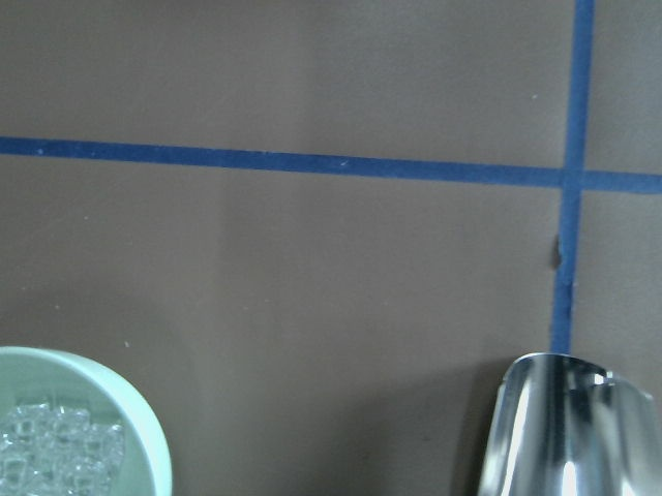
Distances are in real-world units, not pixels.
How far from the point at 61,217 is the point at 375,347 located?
18.7 cm

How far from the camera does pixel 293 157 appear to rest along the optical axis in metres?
0.26

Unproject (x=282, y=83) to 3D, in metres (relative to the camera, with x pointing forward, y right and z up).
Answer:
(0.260, -0.027, 0.089)

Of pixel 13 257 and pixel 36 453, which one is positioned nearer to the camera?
pixel 36 453

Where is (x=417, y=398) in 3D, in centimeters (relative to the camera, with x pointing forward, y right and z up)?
(24.7, 4.4, -7.9)

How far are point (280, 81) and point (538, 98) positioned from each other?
0.14m

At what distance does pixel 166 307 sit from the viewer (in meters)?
0.26

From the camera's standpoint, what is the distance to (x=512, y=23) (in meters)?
0.25

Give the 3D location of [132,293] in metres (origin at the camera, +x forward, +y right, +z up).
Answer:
(0.260, -0.108, -0.026)

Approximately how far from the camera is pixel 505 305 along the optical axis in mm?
246

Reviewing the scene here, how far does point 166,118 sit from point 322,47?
3.70 inches

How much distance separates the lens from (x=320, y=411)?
25.0 cm

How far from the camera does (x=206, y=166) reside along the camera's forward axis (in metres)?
0.26

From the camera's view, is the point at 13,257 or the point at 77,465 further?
the point at 13,257

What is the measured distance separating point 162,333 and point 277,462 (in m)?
0.09

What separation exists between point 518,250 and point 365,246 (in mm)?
79

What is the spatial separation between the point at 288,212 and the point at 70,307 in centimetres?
13.1

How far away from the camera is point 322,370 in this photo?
0.824ft

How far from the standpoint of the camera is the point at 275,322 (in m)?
0.25

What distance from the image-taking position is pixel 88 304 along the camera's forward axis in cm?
26.2
